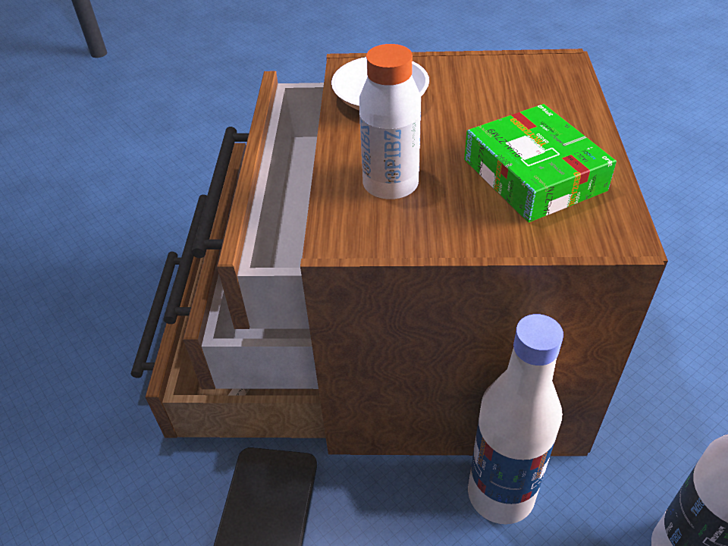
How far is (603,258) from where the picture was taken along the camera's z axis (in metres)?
0.459

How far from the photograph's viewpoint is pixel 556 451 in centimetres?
63.5

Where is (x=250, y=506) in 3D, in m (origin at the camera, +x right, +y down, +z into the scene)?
(-0.101, 0.207, 0.610)

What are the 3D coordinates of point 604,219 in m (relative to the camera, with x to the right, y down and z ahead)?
(0.170, -0.038, 0.486)

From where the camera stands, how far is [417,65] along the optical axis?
0.602 metres

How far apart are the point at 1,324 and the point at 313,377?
41.6cm

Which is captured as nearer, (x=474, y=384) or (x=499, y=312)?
(x=499, y=312)

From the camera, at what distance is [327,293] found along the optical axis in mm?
484

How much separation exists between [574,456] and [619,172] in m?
0.274

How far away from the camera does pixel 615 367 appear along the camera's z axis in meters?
0.538

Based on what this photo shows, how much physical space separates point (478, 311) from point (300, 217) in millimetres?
203

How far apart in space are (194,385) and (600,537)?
1.318ft

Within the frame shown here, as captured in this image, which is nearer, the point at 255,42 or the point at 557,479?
the point at 557,479

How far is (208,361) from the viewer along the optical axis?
569 millimetres

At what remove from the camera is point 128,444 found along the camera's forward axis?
26.24 inches

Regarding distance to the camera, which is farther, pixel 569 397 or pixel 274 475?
pixel 274 475

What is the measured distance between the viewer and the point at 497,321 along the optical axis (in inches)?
19.70
